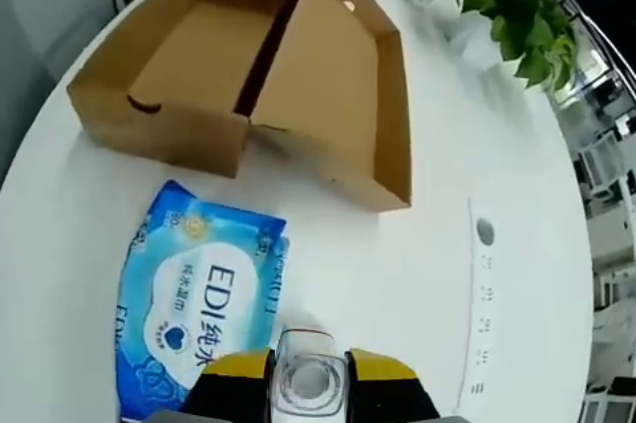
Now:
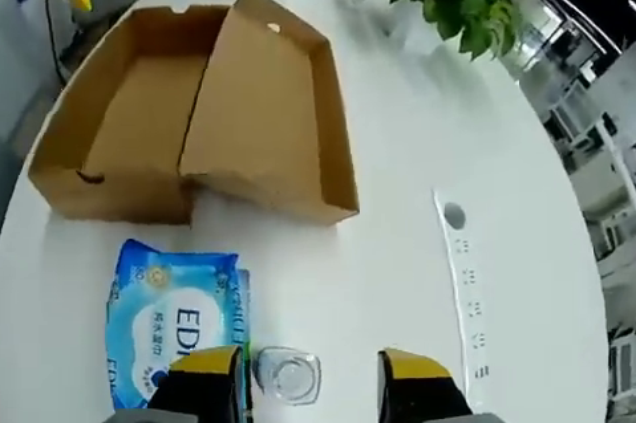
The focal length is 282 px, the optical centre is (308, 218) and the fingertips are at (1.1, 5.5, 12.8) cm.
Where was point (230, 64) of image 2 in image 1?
[307, 28]
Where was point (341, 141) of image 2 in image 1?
[404, 130]
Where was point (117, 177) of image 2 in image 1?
[174, 111]
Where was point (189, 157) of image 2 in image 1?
[261, 108]
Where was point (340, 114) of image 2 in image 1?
[404, 105]
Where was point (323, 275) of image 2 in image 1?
[359, 260]
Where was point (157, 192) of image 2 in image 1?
[215, 137]
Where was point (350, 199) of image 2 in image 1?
[405, 190]
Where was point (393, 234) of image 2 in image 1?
[430, 235]
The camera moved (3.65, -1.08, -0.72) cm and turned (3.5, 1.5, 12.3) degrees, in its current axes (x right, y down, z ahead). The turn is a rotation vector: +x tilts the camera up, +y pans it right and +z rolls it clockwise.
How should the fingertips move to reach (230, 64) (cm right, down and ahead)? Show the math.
In image 1: (307, 28)
Lens distortion: too large to triangulate
Depth by eye ~ 25.6 cm
Right of the camera ~ -8.3 cm
Down from the camera ~ -16.2 cm
From the fingertips = (right, down, depth) - fingertips = (-8.3, -16.2, 25.6) - (1.1, 5.5, 12.8) = (-9.4, -21.7, 12.8) cm
Between the fingers? no
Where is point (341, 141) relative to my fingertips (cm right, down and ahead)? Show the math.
In image 1: (404, 130)
Lens distortion: too large to triangulate
Depth by eye ~ 29.7 cm
Right of the camera ~ 3.6 cm
Down from the camera ~ -8.4 cm
From the fingertips = (right, down, depth) - fingertips = (3.6, -8.4, 29.7) - (1.1, 5.5, 12.8) = (2.5, -13.9, 16.9) cm
Between the fingers? no
